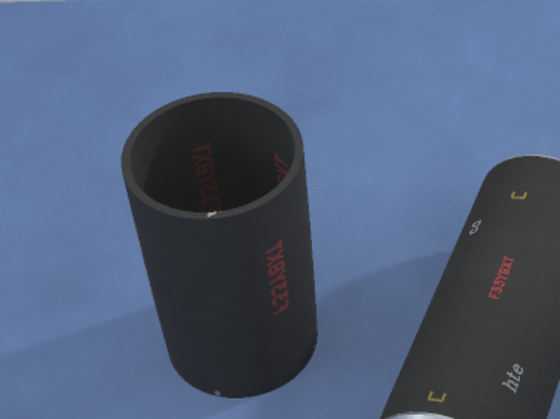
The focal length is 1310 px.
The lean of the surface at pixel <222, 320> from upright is 1°.
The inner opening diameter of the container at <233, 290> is 2.1 inches.
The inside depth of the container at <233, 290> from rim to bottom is 3.5 inches.
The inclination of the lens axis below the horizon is 46°.
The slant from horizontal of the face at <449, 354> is 17°.
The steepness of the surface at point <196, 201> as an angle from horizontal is 90°.
